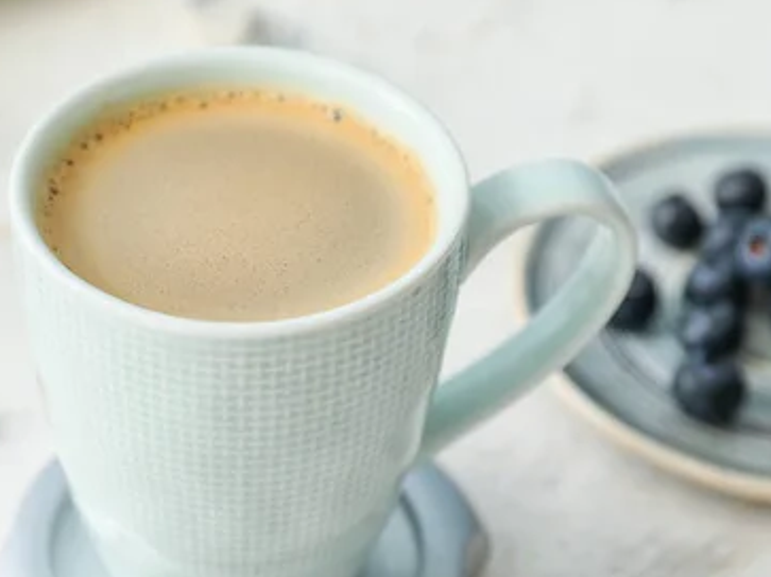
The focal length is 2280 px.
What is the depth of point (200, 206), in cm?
40.5
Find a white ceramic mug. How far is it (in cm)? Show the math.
Location: (283, 399)
Endpoints: (92, 531), (572, 162)
Size in pixels = √((572 − 92)² + (531 − 162)²) = 605 px
Actual size ≈ 10.5 cm
Distance = focal length × actual size / size in pixels = 2280 × 10.5 / 605 = 39.6 cm
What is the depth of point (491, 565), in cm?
47.3
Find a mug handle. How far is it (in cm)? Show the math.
Location: (559, 312)
Endpoints: (421, 461), (589, 168)
Size in pixels = √((589 − 421)² + (461 − 168)²) = 338 px
Actual size ≈ 6.2 cm
Distance = focal length × actual size / size in pixels = 2280 × 6.2 / 338 = 41.8 cm
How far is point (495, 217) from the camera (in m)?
0.397
